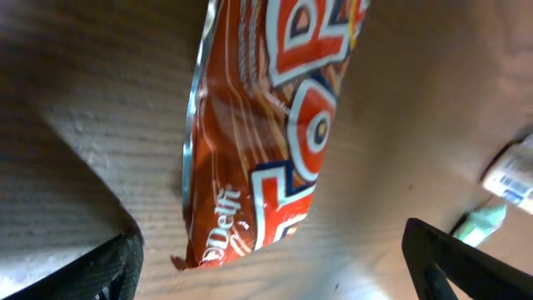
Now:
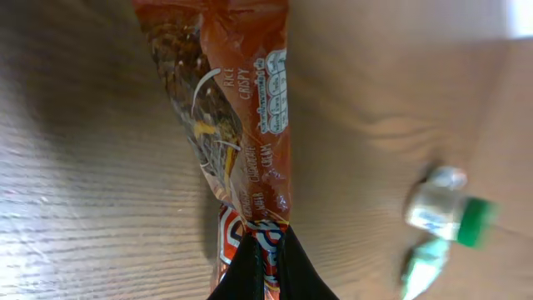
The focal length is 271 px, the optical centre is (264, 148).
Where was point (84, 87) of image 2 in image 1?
out of view
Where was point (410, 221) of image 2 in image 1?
[483, 185]
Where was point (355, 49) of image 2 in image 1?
out of view
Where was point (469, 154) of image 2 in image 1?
out of view
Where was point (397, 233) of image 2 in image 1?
[464, 196]
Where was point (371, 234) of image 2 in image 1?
[443, 193]
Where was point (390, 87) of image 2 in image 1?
out of view
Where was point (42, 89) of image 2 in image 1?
out of view
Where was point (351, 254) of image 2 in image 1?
[418, 211]
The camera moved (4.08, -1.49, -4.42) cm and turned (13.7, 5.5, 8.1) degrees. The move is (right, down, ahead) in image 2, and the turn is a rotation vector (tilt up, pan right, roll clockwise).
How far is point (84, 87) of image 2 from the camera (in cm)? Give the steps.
Match in image 1: out of view, so can't triangulate
Depth ≈ 10.9 cm
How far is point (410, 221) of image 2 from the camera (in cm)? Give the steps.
Match in image 1: (483, 185)
Lens distortion: small
Without the rotation = (483, 185) rotated by (-13.7, -5.5, -8.1) degrees = (459, 219)
Parallax in x = 459 - 410 = 49 px
Pixels from centre = 459 - 264 = 195 px
Depth = (focal length × move right - pixels from centre × move ahead) / parallax = (271 × 4.08 - 195 × (-4.42)) / 49 = (1105.68 - (-861.9)) / 49 = 1967.58 / 49 = 40.2 cm
